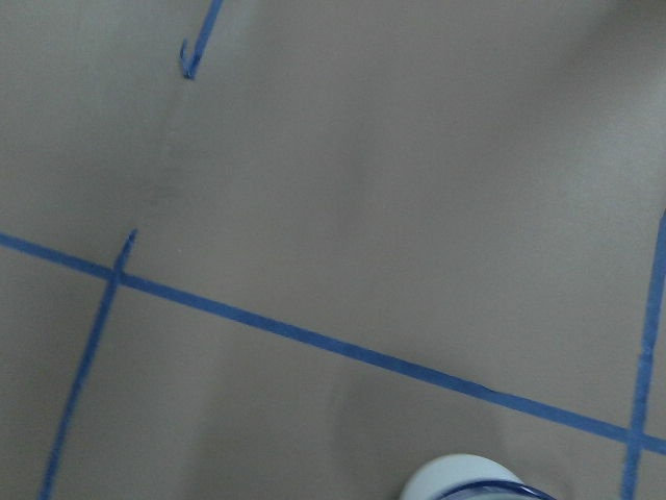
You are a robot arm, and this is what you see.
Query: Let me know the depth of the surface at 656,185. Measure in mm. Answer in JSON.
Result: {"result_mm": 383}
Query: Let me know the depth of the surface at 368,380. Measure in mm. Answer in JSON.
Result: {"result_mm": 399}
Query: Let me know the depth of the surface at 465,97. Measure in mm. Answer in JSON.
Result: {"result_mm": 423}
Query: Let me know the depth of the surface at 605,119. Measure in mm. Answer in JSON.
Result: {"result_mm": 400}
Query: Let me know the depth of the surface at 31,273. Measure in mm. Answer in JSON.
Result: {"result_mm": 448}
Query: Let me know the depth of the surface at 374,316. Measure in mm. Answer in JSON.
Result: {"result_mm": 406}
